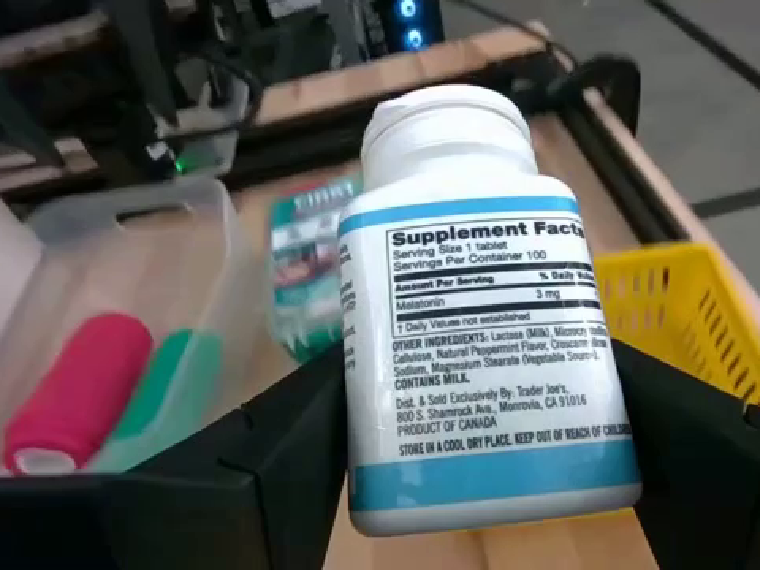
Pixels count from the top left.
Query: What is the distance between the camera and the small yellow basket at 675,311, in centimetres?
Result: 26.1
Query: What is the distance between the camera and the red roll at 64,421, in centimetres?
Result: 23.9
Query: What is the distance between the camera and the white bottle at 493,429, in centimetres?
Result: 8.0
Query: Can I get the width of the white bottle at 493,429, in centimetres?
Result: 4.4
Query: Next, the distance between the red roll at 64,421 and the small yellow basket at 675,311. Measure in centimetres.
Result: 30.0
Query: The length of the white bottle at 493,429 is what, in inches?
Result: 3.2
